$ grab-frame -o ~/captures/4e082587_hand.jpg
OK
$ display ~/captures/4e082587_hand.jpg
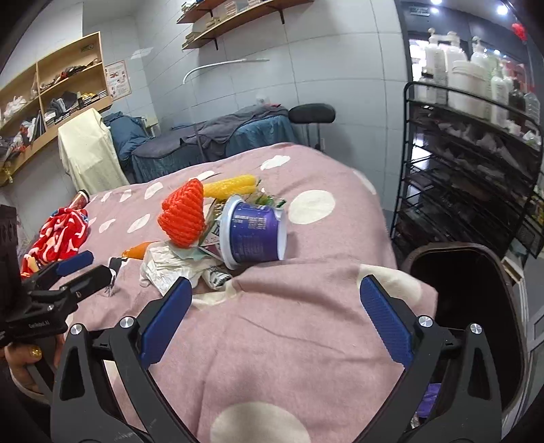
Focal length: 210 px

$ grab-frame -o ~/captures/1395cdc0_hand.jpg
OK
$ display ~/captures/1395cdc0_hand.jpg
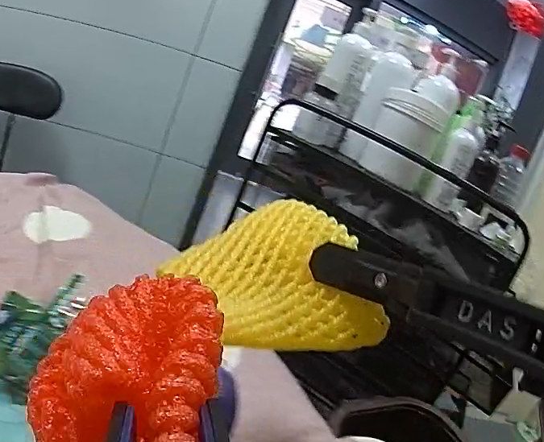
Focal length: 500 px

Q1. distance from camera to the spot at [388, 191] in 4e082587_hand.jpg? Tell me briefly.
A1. The spot at [388, 191] in 4e082587_hand.jpg sits 1.257m from the camera.

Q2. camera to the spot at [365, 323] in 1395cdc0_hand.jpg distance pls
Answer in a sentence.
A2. The camera sees the spot at [365, 323] in 1395cdc0_hand.jpg at a depth of 0.211m.

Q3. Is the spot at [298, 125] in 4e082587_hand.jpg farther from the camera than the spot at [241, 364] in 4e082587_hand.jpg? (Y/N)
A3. Y

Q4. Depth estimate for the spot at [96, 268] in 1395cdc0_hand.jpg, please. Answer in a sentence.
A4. The range from the camera to the spot at [96, 268] in 1395cdc0_hand.jpg is 0.378m.

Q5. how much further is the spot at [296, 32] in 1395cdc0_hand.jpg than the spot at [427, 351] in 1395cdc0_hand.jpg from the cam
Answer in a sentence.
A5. The extra depth of the spot at [296, 32] in 1395cdc0_hand.jpg over the spot at [427, 351] in 1395cdc0_hand.jpg is 3.485m.

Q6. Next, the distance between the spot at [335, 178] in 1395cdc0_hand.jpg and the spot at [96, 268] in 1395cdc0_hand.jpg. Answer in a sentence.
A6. A straight line from the spot at [335, 178] in 1395cdc0_hand.jpg to the spot at [96, 268] in 1395cdc0_hand.jpg would be 0.531m long.

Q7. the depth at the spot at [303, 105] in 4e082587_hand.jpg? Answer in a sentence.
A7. The estimated depth of the spot at [303, 105] in 4e082587_hand.jpg from the camera is 1.185m.

